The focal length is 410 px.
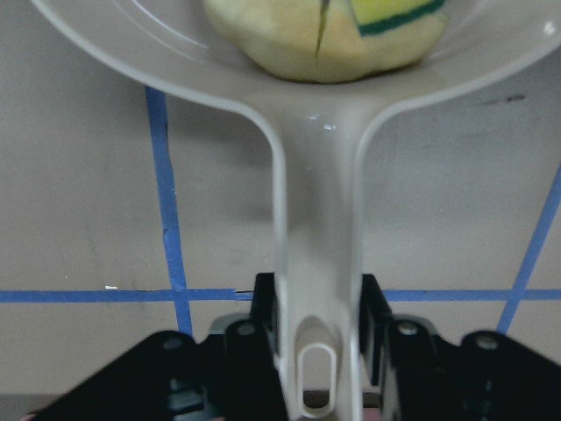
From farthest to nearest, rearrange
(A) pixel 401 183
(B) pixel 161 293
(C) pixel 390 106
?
(B) pixel 161 293, (A) pixel 401 183, (C) pixel 390 106

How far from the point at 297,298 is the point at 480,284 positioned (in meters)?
0.170

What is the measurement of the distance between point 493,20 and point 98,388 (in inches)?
7.27

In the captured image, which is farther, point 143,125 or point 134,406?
point 143,125

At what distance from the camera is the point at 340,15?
0.147 metres

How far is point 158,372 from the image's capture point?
0.094m

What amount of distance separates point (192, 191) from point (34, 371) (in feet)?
0.586

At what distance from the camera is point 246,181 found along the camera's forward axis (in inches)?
9.27

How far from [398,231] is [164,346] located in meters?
0.186

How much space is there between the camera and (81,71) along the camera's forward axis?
20.7 centimetres

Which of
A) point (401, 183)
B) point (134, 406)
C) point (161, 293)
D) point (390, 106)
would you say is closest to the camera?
point (134, 406)

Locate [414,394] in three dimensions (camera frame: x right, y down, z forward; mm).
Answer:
(27, 38, 84)

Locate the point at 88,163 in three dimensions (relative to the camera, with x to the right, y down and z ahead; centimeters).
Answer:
(-10.9, -2.6, 22.6)

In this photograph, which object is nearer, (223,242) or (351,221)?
(351,221)

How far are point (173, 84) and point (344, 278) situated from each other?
9.5 centimetres

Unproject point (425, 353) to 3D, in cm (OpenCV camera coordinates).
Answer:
(3.4, 3.5, 9.8)

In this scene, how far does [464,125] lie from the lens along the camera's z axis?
0.755 feet

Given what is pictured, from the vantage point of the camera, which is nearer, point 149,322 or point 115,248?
point 115,248

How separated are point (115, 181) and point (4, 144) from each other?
0.196 feet

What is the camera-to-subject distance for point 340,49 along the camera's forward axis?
0.506 feet

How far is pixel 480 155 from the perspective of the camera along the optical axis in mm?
238

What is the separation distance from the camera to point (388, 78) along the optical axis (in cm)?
16.5

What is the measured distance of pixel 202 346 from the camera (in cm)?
10.4
